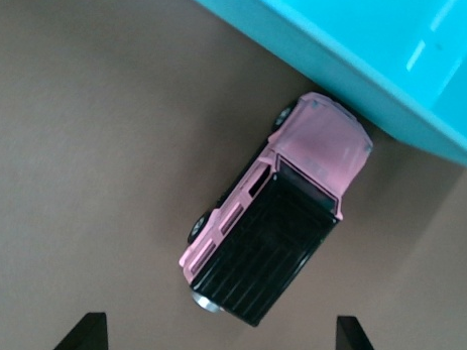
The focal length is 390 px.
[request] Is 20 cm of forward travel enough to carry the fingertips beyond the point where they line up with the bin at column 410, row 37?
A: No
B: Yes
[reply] B: Yes
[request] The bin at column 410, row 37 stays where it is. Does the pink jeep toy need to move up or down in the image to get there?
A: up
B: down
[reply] A: up
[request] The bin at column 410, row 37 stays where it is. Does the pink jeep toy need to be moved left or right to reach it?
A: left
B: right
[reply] B: right
